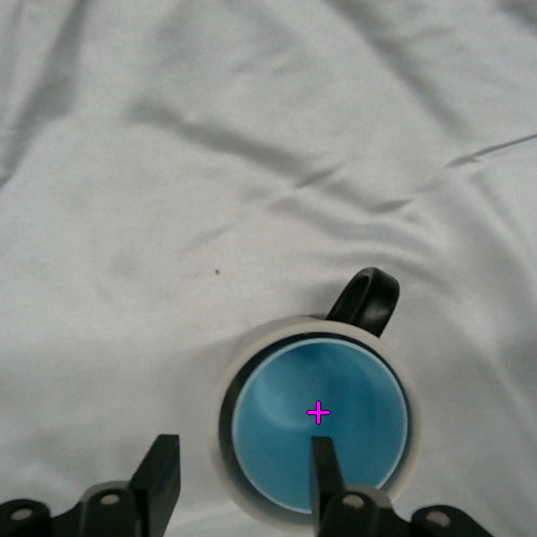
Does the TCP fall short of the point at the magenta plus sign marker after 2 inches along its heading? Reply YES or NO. YES
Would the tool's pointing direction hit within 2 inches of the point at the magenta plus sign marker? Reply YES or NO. YES
